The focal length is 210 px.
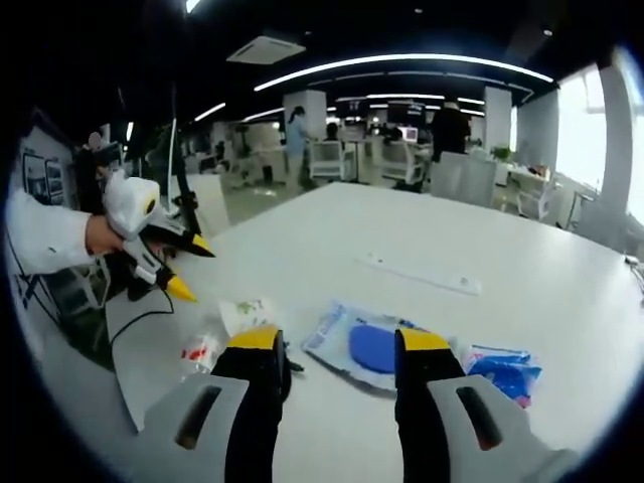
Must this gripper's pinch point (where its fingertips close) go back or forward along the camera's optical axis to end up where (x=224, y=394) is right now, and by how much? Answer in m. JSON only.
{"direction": "back", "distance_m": 0.082}

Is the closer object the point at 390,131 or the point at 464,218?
the point at 464,218

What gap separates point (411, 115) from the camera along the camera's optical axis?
9.020 ft

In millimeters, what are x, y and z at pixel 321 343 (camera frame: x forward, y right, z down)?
(283, -18, 160)

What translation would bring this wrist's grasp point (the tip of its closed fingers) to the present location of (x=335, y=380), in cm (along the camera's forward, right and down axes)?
(10.7, -0.9, 13.9)

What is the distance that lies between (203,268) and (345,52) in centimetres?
431.9

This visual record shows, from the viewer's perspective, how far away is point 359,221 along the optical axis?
675mm

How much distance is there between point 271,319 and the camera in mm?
306

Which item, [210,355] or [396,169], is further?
[396,169]

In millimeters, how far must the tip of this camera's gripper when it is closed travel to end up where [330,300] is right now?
258

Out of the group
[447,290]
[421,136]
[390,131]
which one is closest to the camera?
[447,290]

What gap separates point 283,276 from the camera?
446 millimetres

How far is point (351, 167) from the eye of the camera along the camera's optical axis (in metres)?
3.414

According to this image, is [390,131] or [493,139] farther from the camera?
[493,139]

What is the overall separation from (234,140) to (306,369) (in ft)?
17.624

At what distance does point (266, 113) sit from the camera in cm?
465.8

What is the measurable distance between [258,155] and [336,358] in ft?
16.203

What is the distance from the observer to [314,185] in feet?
11.802

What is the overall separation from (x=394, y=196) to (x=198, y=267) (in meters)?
0.798

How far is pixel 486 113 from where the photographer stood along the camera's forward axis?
3617 mm

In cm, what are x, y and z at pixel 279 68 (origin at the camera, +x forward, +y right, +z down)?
(345.9, -116.8, -356.1)

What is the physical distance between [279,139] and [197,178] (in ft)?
10.667

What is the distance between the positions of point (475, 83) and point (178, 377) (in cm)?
636.0

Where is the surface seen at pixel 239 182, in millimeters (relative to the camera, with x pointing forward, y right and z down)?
(4360, -2093, -1159)

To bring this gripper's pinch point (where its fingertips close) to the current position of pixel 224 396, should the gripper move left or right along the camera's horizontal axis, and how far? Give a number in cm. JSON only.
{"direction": "left", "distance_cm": 4.5}

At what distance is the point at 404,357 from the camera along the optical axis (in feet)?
0.247

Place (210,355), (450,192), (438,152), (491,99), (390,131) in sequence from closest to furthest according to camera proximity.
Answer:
(210,355) → (450,192) → (438,152) → (390,131) → (491,99)
